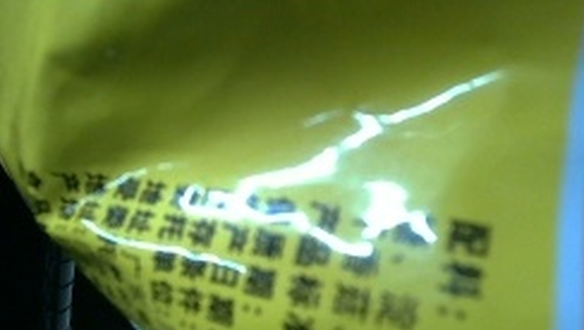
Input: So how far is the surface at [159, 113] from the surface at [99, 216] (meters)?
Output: 0.016
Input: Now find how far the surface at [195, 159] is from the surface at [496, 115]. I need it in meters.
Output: 0.035
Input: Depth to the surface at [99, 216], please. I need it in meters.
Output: 0.066
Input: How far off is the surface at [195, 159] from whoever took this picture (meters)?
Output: 0.065
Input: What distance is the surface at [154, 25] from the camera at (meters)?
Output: 0.059
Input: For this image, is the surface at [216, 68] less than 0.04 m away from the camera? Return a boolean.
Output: false
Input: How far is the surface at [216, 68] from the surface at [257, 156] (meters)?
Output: 0.011
